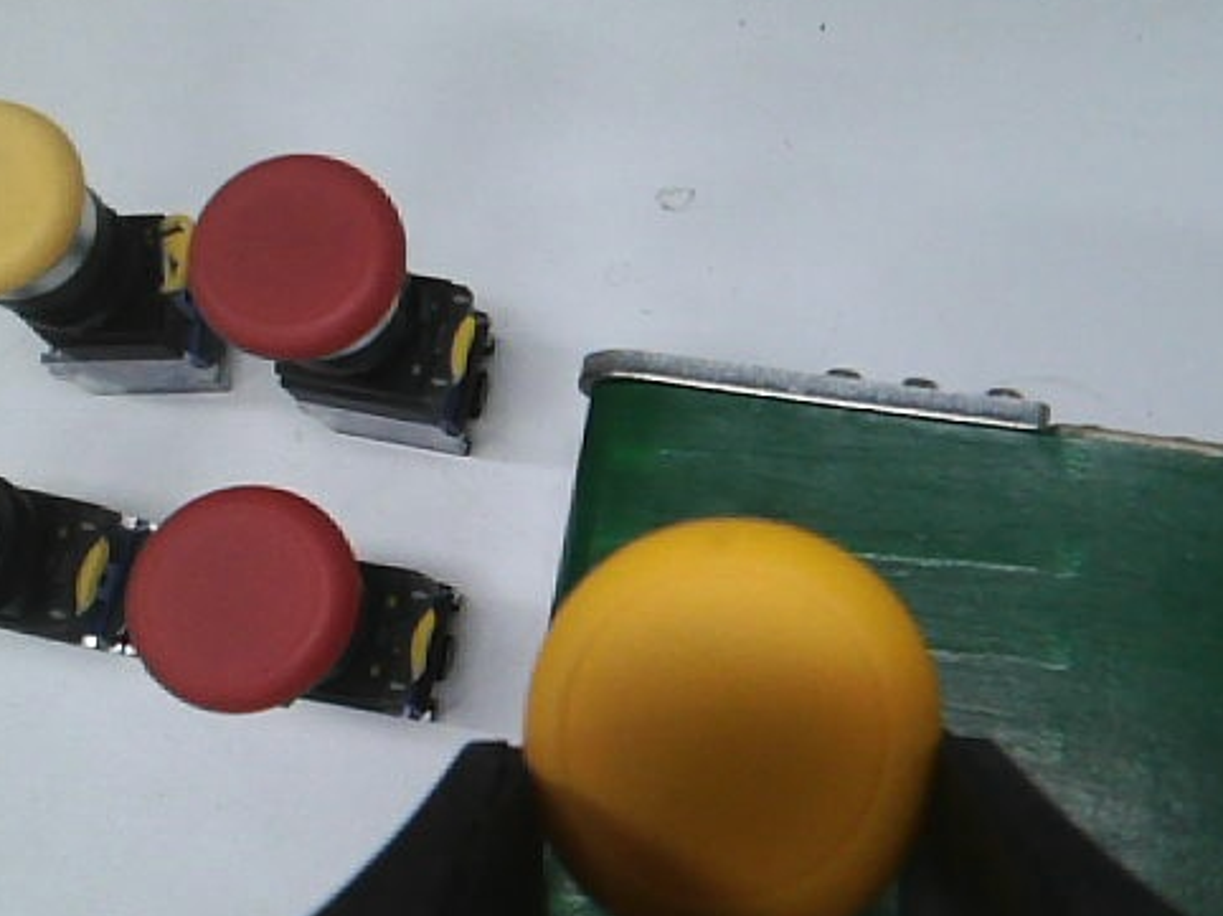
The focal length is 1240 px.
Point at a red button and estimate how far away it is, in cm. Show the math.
Location: (244, 584)
Endpoints: (163, 683), (328, 518)
Span in pixels = √((328 − 163)² + (683 − 518)²) = 233 px
Real span ≈ 3.7 cm
Distance = focal length × real span ÷ span in pixels = 1240 × 3.7 ÷ 233 = 19.7 cm
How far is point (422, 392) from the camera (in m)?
0.251
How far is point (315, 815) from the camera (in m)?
0.271
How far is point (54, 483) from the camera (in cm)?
28.8
